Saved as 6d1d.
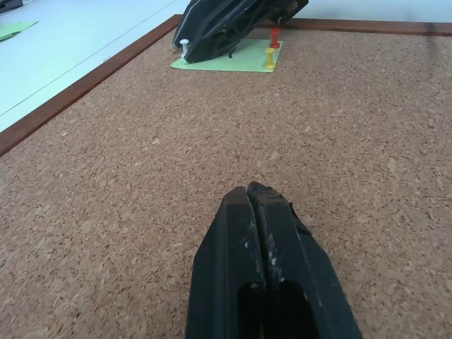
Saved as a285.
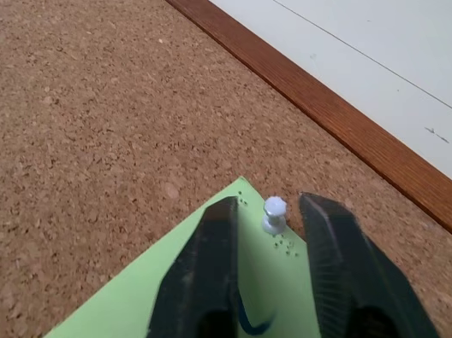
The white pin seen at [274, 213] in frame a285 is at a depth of 0.093m.
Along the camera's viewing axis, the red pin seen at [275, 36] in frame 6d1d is 0.204m out.
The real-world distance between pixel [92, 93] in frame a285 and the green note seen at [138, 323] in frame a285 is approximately 0.092m.
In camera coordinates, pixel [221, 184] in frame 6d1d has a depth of 0.118m.
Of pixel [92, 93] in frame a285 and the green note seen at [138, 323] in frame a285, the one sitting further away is pixel [92, 93] in frame a285.
